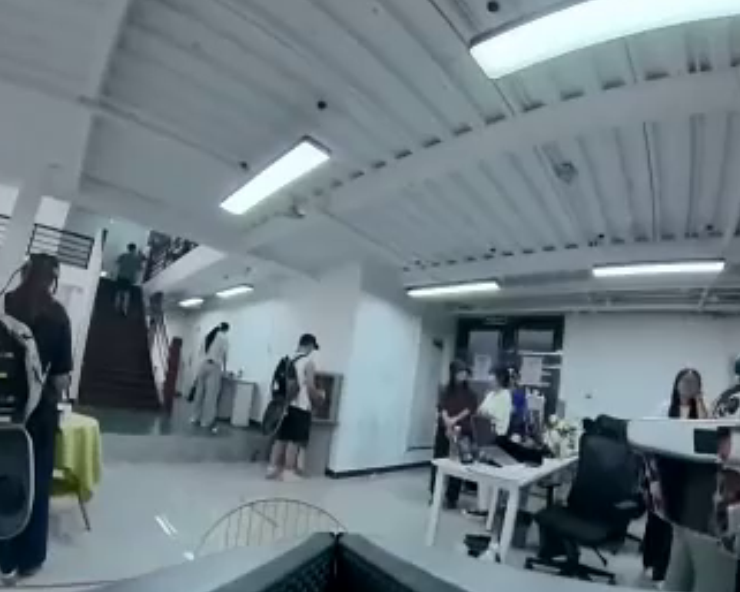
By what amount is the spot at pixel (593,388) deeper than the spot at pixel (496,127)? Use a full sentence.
Depth-wise, the spot at pixel (593,388) exceeds the spot at pixel (496,127) by 2.05 metres.
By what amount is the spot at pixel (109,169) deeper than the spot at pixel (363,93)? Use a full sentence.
Depth-wise, the spot at pixel (109,169) exceeds the spot at pixel (363,93) by 0.76 metres.
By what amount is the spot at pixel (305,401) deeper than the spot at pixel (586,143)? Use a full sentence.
Depth-wise, the spot at pixel (305,401) exceeds the spot at pixel (586,143) by 1.52 metres.
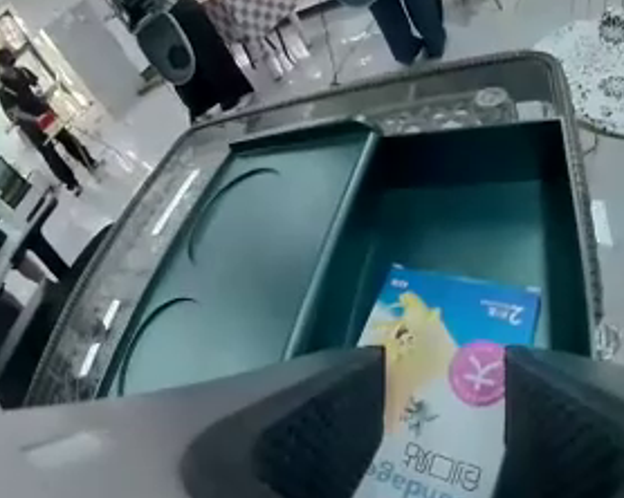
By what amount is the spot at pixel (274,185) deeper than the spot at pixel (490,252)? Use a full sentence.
Depth-wise, the spot at pixel (274,185) exceeds the spot at pixel (490,252) by 0.05 metres.
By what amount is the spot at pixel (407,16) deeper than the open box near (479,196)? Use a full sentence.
Depth-wise, the spot at pixel (407,16) exceeds the open box near (479,196) by 1.17 metres.
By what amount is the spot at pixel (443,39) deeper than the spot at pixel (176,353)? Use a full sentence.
Depth-wise, the spot at pixel (443,39) exceeds the spot at pixel (176,353) by 1.23 metres.
